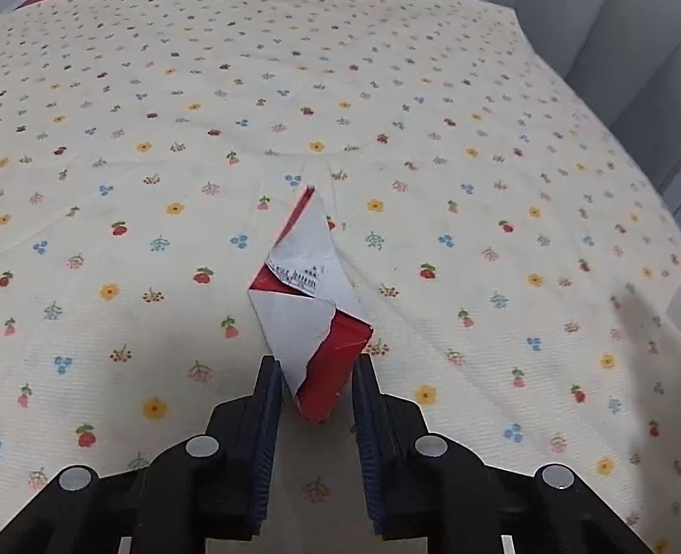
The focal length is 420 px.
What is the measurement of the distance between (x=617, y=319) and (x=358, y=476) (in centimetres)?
14.2

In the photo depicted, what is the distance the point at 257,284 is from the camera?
14.6cm

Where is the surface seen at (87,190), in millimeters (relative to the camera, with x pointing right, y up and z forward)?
(-118, 40, 168)

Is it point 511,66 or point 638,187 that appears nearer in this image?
point 638,187

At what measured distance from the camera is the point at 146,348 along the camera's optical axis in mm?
130

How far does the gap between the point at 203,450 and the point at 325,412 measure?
54 mm

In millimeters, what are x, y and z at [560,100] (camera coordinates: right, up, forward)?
(195, 151, 308)

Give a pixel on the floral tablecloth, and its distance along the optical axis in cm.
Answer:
(176, 112), 21.0 cm

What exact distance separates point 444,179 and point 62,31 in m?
0.372

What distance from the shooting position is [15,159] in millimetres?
173

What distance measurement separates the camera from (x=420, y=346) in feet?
0.483

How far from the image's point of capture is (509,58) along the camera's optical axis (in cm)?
34.3

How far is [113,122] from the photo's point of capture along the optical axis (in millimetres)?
200

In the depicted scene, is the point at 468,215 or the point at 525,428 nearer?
the point at 525,428

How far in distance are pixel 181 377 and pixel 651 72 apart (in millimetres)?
681

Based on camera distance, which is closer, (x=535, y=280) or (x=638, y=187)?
(x=535, y=280)

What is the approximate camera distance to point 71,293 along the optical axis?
13.7cm

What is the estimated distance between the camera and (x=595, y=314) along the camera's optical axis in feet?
0.552
